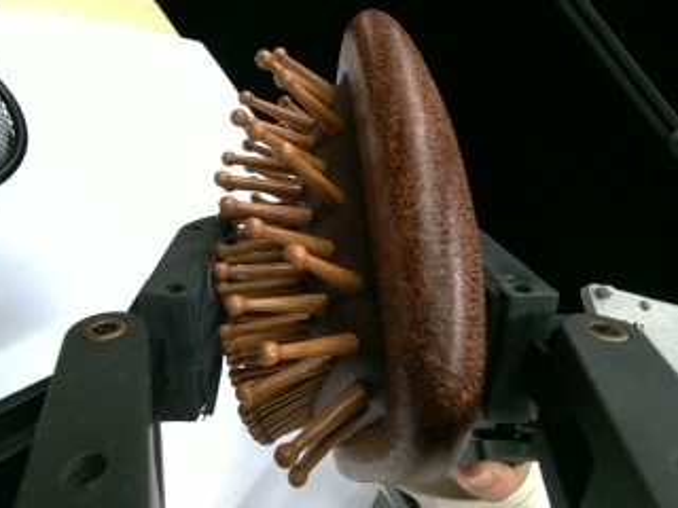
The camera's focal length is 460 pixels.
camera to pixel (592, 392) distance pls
Seen from the camera, pixel (592, 392) lies at a depth of 0.066 meters.
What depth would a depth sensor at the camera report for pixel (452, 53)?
The z-distance from the camera to pixel (452, 53) is 1.080 meters.
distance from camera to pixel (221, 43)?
Pixel (221, 43) is at a depth of 1.296 meters.
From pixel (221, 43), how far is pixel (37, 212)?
The distance separating pixel (221, 43) and pixel (37, 212) is roughly 1.179 meters.
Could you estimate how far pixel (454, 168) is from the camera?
Pixel (454, 168) sits 0.073 meters from the camera.
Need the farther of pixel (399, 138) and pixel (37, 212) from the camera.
Between pixel (399, 138) and pixel (37, 212), the more distant from the lens is pixel (37, 212).
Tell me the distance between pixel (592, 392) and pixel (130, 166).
The estimated distance from pixel (130, 166) to pixel (592, 392) is 0.373 meters.
